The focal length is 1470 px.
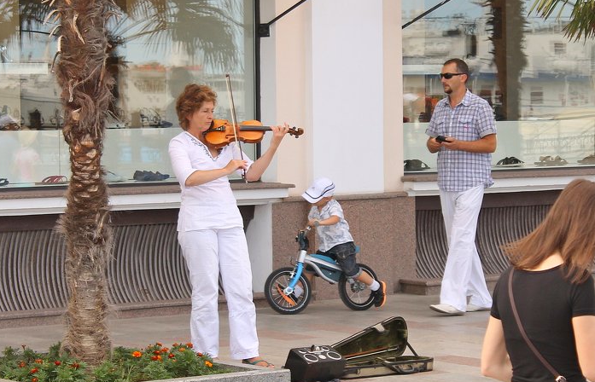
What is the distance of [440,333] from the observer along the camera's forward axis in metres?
11.5

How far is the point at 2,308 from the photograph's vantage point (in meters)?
12.3

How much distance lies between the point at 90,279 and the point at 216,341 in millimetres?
1113

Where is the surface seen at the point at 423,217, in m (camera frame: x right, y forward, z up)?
(1.28, 14.76, -0.27)

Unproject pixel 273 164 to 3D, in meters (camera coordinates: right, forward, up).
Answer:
(-0.22, 13.67, 0.25)

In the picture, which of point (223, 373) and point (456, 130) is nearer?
point (223, 373)

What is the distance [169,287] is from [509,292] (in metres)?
9.27

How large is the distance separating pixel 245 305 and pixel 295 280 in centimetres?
328

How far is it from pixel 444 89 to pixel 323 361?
5.32 m

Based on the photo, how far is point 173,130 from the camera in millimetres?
13595

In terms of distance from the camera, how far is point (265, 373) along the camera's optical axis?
913cm

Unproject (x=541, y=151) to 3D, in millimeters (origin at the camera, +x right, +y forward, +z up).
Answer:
(2645, 15775, 431)

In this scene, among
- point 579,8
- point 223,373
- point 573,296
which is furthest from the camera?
point 579,8

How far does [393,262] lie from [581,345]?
33.4ft

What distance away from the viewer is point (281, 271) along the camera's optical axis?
41.7ft

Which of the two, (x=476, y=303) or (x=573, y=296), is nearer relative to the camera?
(x=573, y=296)

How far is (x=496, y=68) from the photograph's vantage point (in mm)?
15593

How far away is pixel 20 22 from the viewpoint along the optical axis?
12.9 m

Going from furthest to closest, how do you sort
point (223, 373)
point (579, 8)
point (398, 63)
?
point (398, 63) → point (579, 8) → point (223, 373)

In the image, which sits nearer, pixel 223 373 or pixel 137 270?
pixel 223 373

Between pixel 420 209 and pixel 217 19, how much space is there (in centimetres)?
280

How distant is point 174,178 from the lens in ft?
43.9

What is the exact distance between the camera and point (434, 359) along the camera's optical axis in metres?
10.2
